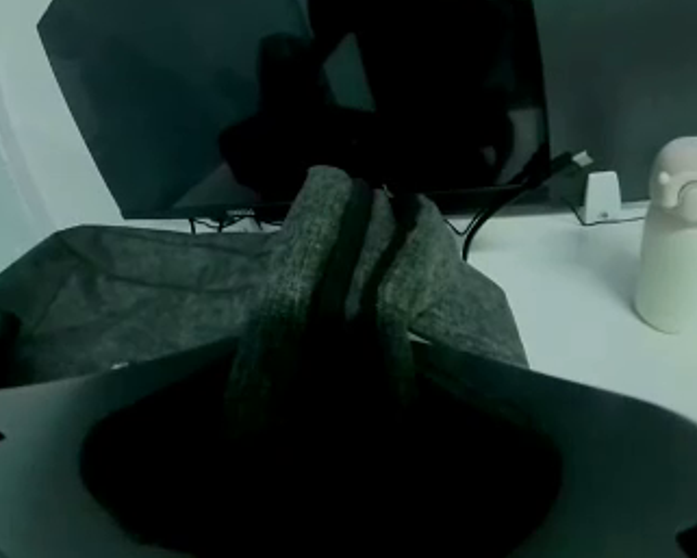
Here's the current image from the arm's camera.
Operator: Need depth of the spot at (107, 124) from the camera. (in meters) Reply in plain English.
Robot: Measured from the camera, the spot at (107, 124) is 0.352 meters away.
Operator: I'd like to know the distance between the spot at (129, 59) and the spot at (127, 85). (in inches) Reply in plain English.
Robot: The Euclidean distance from the spot at (129, 59) to the spot at (127, 85) measures 1.4 inches.
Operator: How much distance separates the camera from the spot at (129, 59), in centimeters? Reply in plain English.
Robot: The range from the camera to the spot at (129, 59) is 26.2 centimeters.
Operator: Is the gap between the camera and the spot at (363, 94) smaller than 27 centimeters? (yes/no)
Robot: yes
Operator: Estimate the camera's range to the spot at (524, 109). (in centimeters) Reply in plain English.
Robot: Relative to the camera, the spot at (524, 109) sits at a depth of 18.2 centimeters.
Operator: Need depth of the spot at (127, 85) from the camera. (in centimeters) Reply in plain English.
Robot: Relative to the camera, the spot at (127, 85) sits at a depth of 28.9 centimeters.
